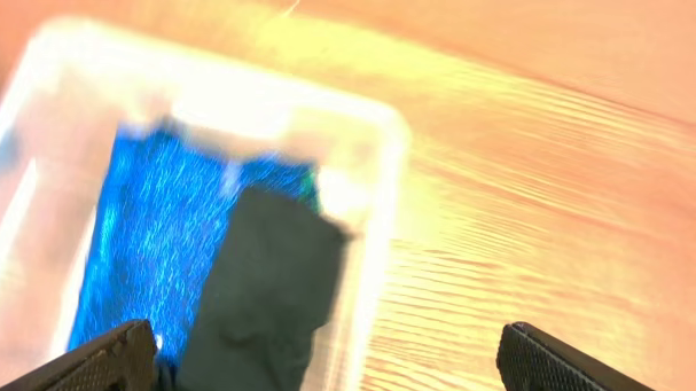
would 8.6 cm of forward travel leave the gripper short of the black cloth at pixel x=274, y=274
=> Yes.
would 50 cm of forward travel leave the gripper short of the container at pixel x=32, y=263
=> No.
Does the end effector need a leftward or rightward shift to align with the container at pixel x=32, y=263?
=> Left.
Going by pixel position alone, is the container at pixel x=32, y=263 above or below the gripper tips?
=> Above.
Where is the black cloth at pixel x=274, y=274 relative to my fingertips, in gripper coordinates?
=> 4.3 cm to the left; 10.7 cm down; 18.1 cm forward.
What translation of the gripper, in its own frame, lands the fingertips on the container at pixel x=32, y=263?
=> 27.2 cm to the left; 11.9 cm down; 21.3 cm forward.
